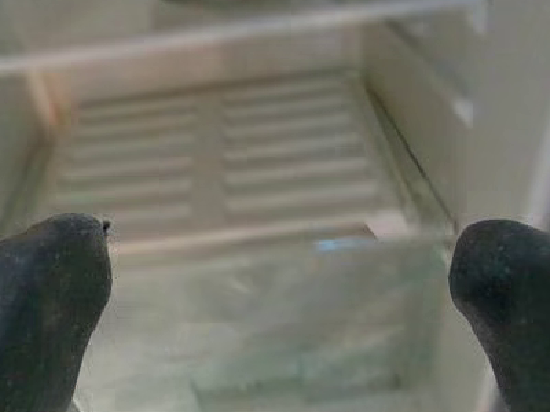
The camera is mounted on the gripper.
The range from the camera to the ribbed crisper cover located at (x=235, y=146) is 53.4 cm.
From the camera's viewpoint, the closer of the surface at (x=536, y=210) and the surface at (x=271, y=190) is the surface at (x=536, y=210).
The real-world distance between the ribbed crisper cover located at (x=235, y=146) and the surface at (x=325, y=379) is approximately 26.0 cm.
